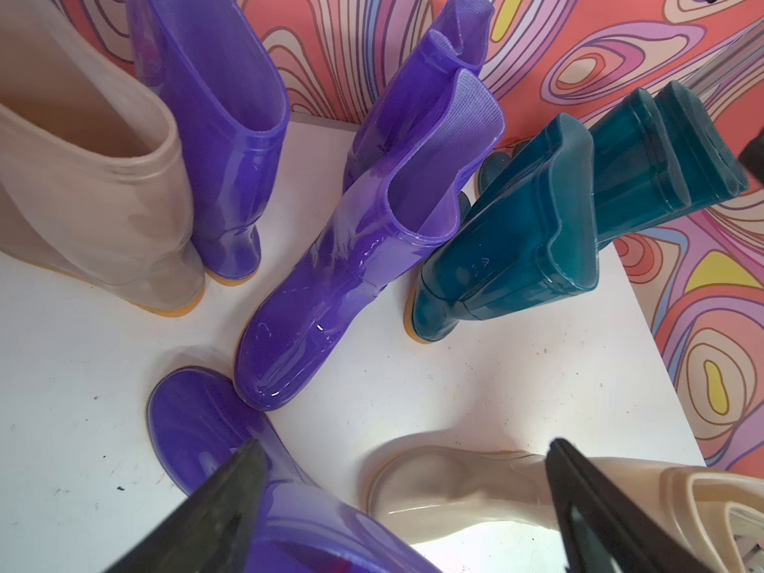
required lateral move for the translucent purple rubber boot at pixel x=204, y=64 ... left
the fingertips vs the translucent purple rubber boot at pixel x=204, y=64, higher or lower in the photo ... lower
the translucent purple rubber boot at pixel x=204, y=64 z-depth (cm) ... 17
